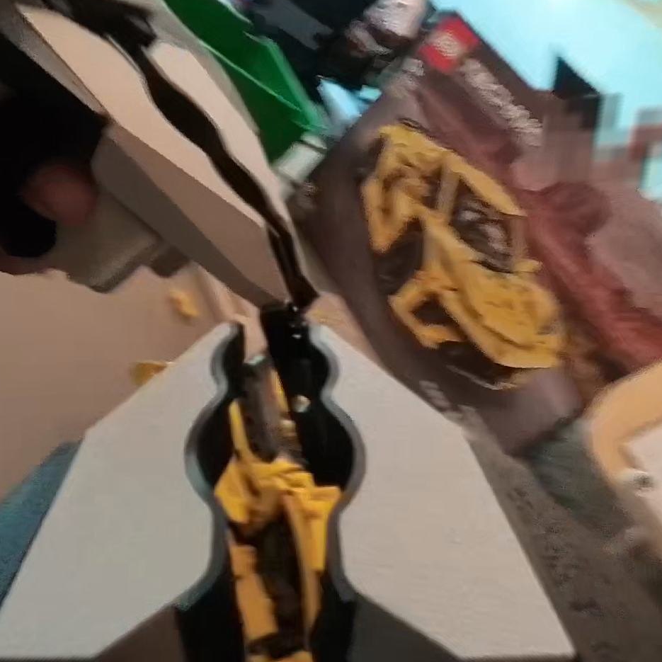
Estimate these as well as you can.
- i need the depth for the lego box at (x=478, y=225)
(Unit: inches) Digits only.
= 22.4
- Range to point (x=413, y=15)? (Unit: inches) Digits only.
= 130.7
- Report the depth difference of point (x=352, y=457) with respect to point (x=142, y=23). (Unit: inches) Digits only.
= -3.8
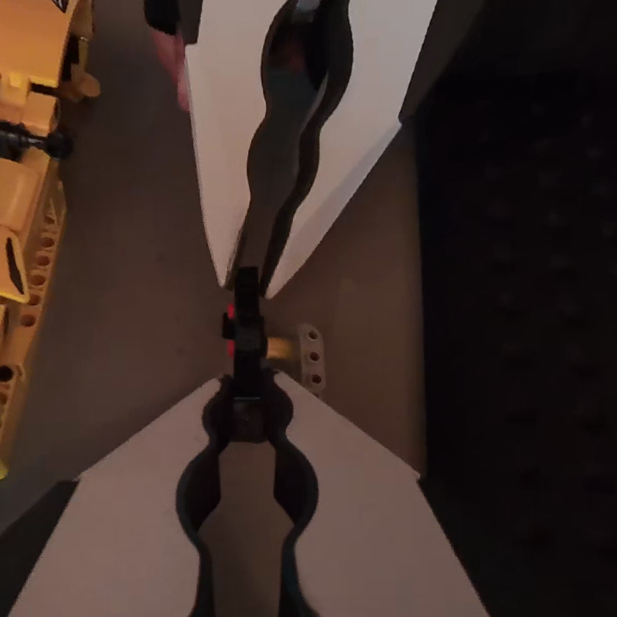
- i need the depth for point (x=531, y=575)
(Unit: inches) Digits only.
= 2.9
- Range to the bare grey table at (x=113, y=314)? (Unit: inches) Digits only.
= 7.4
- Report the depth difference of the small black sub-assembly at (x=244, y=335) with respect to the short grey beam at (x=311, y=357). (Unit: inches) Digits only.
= -1.6
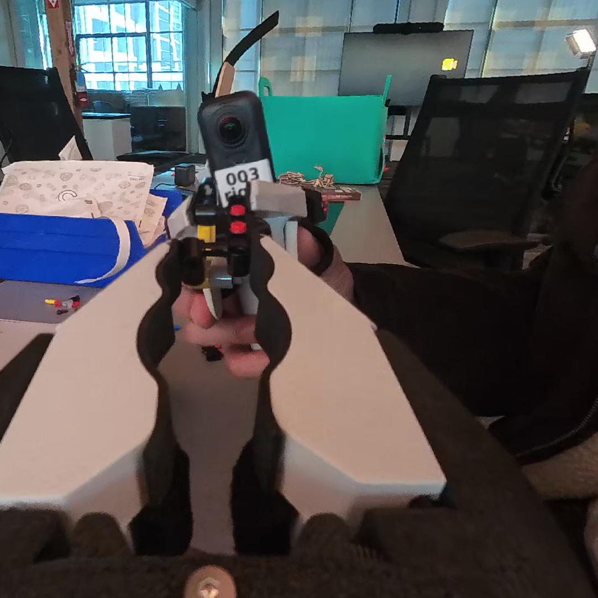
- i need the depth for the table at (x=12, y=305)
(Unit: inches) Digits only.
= 20.1
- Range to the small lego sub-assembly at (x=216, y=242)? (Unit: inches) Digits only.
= 5.9
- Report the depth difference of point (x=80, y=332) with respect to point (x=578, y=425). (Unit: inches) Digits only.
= -9.3
